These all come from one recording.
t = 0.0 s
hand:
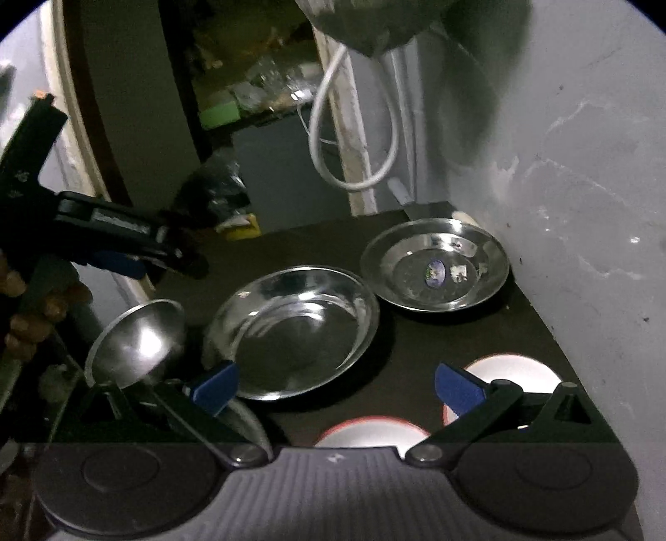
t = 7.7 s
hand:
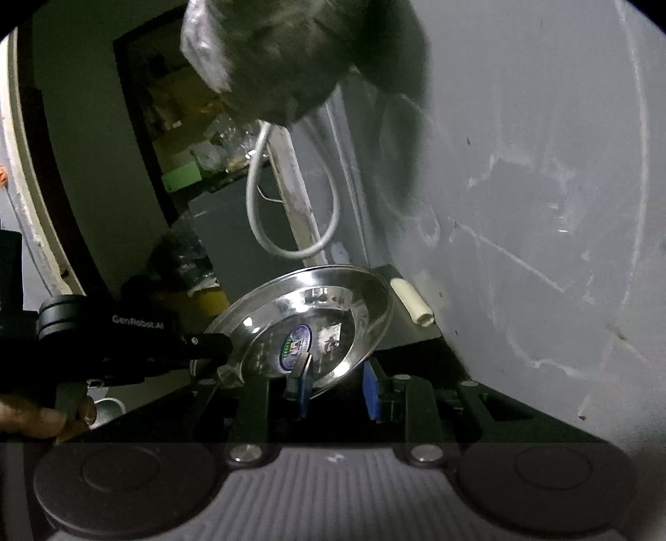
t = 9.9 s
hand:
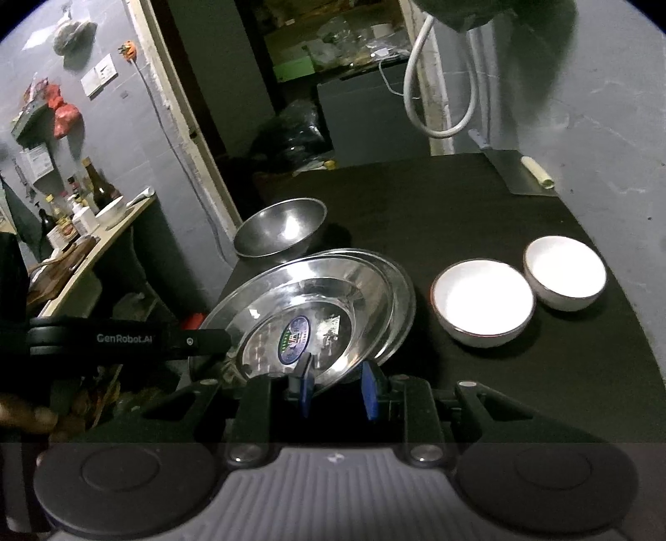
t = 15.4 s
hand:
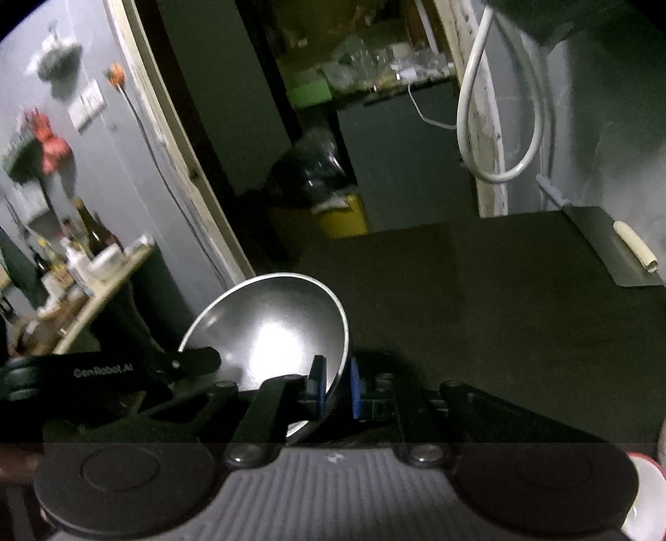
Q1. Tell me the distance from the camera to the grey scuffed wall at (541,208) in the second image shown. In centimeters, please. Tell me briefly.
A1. Roughly 10.7 centimetres.

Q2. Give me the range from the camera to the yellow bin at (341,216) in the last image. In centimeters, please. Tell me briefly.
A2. Roughly 165.0 centimetres.

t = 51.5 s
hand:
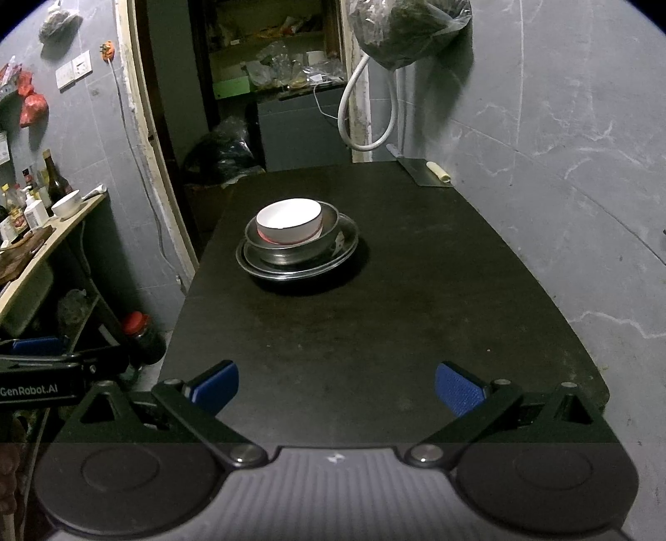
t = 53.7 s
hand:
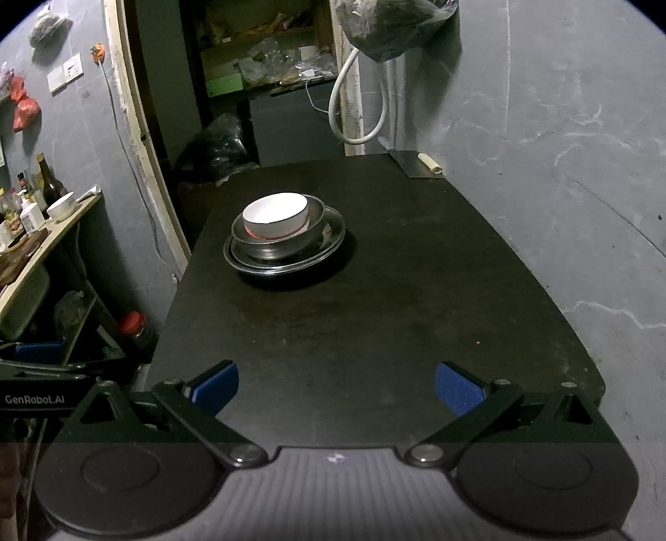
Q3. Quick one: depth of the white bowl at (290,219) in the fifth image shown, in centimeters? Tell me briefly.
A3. Maybe 36.8 centimetres.

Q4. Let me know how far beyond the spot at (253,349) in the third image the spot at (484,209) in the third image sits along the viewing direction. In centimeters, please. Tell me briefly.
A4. 15.6 centimetres more distance.

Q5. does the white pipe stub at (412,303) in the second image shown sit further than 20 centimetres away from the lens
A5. Yes

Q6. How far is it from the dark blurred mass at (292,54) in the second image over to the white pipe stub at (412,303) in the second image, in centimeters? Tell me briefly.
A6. My estimate is 28.3 centimetres.

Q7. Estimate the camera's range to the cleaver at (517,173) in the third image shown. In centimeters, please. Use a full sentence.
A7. The cleaver at (517,173) in the third image shown sits about 41.9 centimetres away.

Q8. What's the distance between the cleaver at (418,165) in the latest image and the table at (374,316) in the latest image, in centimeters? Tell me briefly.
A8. Close to 46.9 centimetres.

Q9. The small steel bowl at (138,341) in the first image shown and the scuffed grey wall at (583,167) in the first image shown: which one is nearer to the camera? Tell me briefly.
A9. The scuffed grey wall is the nearer one.

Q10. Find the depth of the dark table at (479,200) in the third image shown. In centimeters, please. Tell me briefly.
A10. Looks like 39.2 centimetres.

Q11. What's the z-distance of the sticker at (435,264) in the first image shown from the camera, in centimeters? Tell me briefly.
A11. Roughly 31.8 centimetres from the viewpoint.

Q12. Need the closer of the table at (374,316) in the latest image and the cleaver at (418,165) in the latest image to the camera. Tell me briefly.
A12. The table is in front.

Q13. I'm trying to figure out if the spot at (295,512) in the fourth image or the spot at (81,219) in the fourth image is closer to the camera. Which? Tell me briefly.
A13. Closer: the spot at (295,512) in the fourth image

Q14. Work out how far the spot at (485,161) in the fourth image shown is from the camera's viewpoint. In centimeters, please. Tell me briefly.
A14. Estimated at 58.6 centimetres.

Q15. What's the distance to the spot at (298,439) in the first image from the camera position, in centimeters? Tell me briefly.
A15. It's roughly 20.0 centimetres from the lens.

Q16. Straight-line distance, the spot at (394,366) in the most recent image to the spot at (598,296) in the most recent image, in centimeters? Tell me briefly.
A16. approx 23.6 centimetres

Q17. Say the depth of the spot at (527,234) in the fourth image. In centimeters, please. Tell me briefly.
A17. Depth: 34.1 centimetres.

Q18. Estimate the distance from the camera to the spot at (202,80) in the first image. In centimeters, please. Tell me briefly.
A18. Roughly 148.8 centimetres.

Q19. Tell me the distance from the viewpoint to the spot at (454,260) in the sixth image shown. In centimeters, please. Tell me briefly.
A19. Estimated at 38.4 centimetres.

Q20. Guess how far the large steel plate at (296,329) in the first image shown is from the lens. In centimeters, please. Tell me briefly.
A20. Approximately 29.3 centimetres.

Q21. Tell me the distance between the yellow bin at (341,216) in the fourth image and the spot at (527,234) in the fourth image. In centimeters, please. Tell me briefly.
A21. Roughly 136.4 centimetres in a straight line.

